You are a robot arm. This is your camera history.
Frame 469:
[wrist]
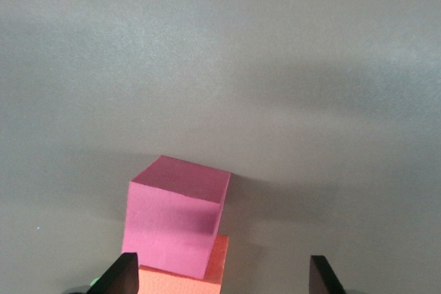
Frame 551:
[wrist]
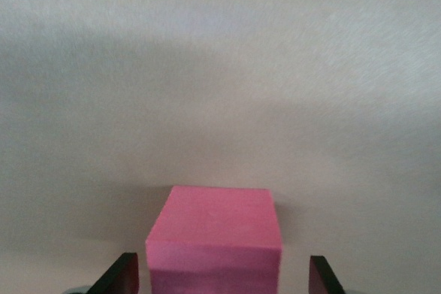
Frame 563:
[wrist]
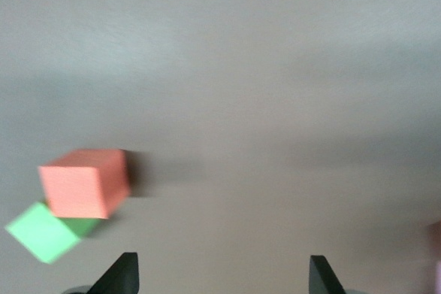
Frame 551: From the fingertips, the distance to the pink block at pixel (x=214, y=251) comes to 47 millimetres.
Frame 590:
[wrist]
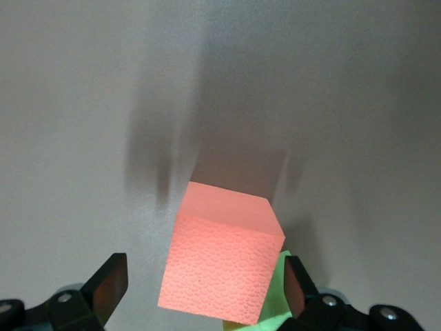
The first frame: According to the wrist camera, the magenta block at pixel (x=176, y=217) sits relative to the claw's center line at 22 millimetres up.
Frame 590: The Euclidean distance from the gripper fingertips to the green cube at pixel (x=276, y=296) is 49 millimetres.
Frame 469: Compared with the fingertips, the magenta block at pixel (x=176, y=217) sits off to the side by 33 millimetres to the left.
